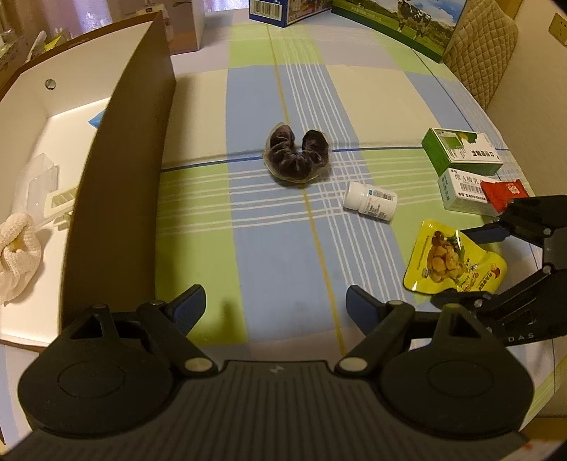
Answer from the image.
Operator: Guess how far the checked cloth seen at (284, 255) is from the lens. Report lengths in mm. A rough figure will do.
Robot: approximately 217 mm
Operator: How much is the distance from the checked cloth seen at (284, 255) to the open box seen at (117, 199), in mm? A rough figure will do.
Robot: approximately 136 mm
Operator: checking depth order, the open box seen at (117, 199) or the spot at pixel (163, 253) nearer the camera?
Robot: the open box seen at (117, 199)
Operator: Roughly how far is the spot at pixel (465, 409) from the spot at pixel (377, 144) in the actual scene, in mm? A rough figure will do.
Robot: approximately 285 mm
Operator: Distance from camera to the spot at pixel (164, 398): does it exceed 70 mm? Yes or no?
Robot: no
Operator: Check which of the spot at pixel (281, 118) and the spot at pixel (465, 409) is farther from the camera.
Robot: the spot at pixel (281, 118)
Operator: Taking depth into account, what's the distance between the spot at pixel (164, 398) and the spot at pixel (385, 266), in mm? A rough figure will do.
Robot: approximately 209 mm
